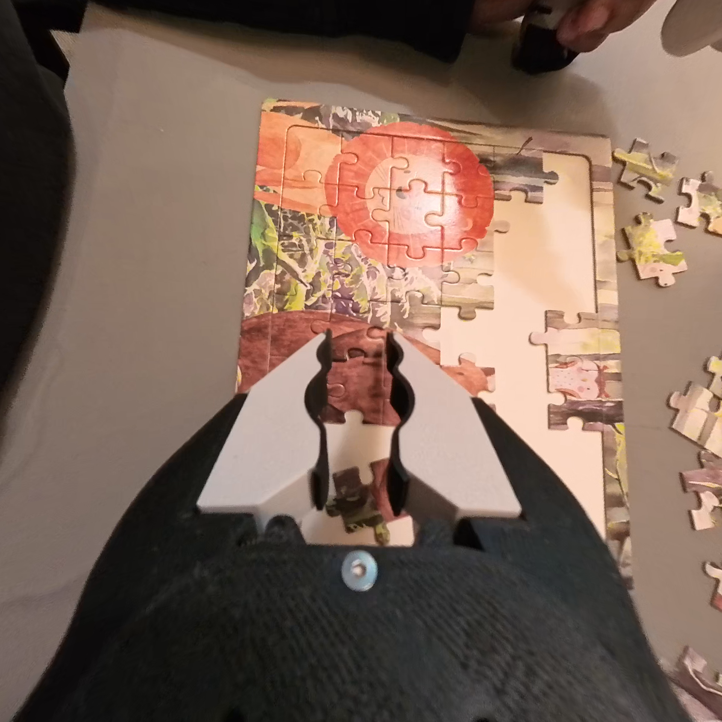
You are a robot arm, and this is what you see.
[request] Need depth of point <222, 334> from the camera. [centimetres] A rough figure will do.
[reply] 16 centimetres
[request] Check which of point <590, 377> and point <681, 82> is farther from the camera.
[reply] point <681, 82>
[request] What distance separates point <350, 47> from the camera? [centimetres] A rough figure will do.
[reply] 19 centimetres
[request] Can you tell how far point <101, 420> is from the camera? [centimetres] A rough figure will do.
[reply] 16 centimetres
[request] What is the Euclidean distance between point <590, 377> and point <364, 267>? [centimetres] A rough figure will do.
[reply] 14 centimetres
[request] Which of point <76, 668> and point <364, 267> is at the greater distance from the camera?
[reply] point <364, 267>
